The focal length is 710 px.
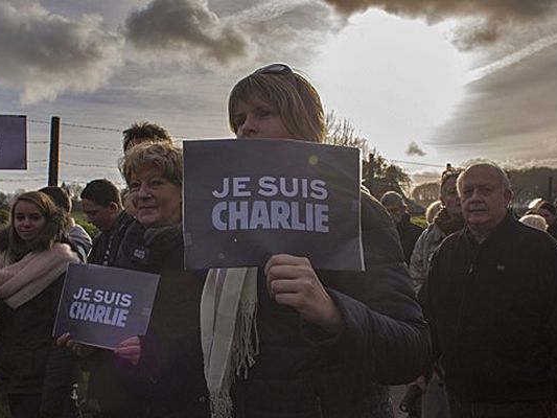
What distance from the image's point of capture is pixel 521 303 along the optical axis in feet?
12.1

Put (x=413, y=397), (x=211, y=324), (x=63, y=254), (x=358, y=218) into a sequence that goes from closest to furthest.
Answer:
(x=358, y=218) → (x=211, y=324) → (x=63, y=254) → (x=413, y=397)

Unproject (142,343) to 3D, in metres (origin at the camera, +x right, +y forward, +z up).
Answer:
(-0.53, 2.77, -0.53)

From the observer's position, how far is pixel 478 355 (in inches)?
148

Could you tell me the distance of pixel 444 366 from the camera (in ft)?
13.0

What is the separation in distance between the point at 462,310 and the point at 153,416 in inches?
72.4

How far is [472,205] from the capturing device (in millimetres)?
4047

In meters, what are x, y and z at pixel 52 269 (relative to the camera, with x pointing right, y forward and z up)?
(-1.40, 4.38, -0.37)

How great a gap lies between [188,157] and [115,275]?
168cm

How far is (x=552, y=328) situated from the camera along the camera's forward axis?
3622 millimetres

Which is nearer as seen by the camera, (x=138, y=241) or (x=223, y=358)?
(x=223, y=358)

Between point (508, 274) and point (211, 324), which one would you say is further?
point (508, 274)

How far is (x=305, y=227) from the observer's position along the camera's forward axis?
1.67 m

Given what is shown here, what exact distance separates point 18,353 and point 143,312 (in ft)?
5.34

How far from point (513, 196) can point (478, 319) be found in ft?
2.83

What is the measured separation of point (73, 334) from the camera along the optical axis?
11.1 ft

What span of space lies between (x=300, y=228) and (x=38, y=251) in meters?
3.30

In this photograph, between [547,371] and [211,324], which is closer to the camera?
[211,324]

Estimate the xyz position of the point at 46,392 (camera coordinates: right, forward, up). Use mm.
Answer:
(-1311, 3990, -1037)

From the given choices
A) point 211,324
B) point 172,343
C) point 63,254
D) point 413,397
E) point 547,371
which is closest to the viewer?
point 211,324

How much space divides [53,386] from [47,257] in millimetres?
856

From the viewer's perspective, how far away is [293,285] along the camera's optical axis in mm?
1506

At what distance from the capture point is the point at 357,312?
163 cm
